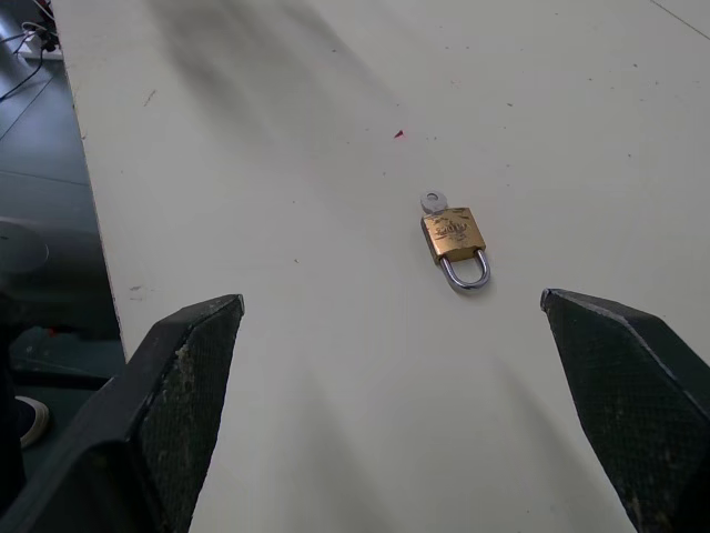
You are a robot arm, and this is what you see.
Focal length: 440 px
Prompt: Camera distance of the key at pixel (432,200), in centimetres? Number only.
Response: 21.7

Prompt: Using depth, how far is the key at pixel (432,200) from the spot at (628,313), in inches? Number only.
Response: 5.8

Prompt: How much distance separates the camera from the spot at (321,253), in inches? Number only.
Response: 8.0

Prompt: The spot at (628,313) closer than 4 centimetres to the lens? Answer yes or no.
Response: No

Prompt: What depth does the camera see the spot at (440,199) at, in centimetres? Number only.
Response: 21.5

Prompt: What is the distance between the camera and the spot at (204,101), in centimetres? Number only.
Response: 25.8

